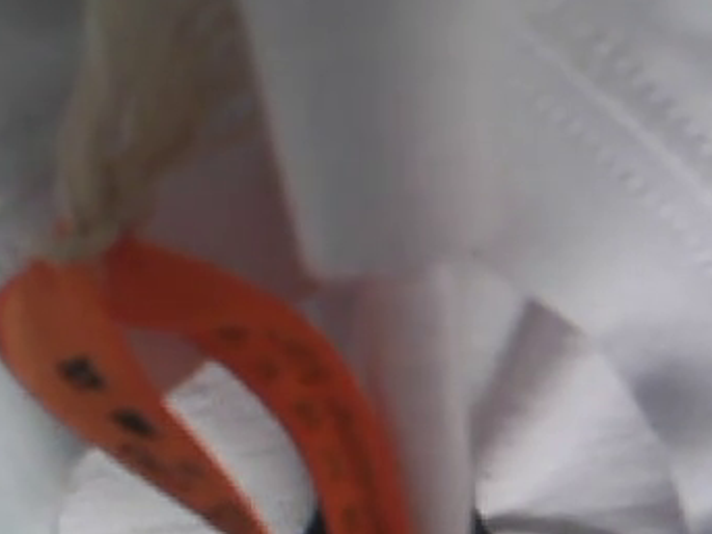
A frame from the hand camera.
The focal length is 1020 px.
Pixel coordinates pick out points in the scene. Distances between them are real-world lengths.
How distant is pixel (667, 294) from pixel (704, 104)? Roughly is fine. 22 millimeters.
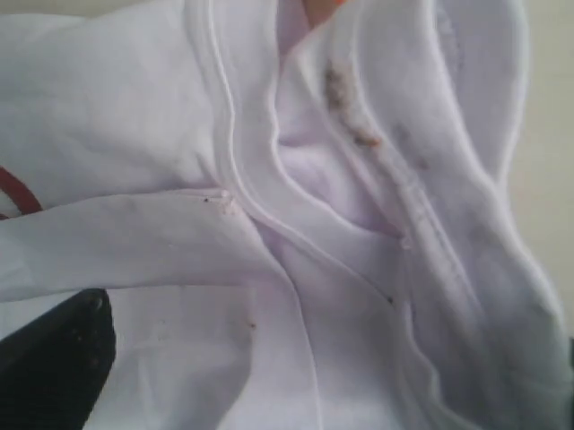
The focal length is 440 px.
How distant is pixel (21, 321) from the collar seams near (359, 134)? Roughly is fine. 164 millimeters.
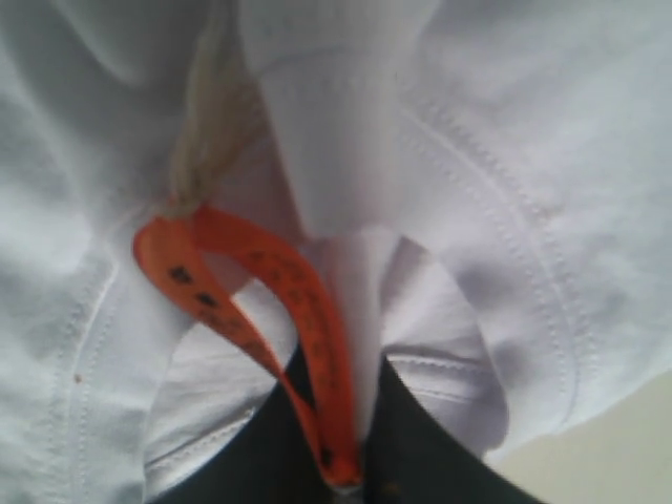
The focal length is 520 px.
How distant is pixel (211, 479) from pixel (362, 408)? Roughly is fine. 28 millimeters.
